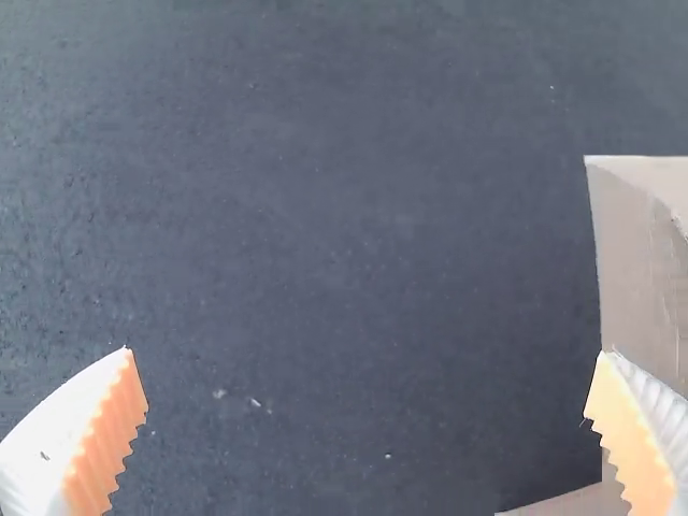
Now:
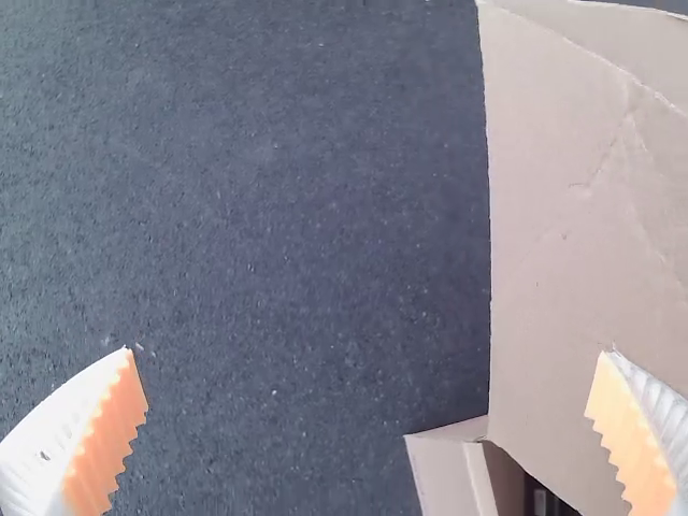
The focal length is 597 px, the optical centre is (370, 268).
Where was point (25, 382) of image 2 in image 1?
hidden
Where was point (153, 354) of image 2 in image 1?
[269, 411]
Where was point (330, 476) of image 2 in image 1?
out of view
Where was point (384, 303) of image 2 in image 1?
[501, 382]
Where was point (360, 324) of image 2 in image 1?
[479, 400]
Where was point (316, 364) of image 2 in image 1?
[435, 436]
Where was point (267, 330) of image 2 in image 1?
[392, 400]
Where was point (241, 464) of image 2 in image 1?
out of view
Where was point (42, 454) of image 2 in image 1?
on the gripper
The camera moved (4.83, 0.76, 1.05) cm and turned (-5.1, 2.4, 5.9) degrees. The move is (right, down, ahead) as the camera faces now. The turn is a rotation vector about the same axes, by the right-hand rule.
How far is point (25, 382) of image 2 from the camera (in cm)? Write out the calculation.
Match in image 1: hidden, so can't triangulate
Estimated depth ≈ 22.7 cm
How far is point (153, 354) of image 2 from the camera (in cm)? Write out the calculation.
Match in image 1: (269, 411)
Lens distortion: too large to triangulate
Estimated depth ≈ 24.2 cm
